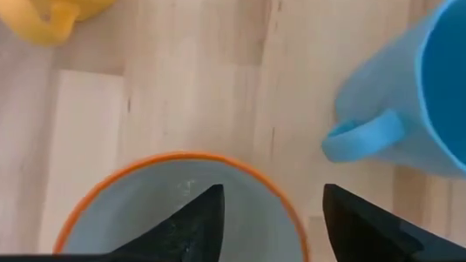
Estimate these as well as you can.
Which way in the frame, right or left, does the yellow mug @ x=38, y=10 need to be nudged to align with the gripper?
right
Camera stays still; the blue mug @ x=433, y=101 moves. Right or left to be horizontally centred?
left
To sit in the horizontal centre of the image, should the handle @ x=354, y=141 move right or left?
left
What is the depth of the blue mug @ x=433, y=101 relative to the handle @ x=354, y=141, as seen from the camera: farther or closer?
farther
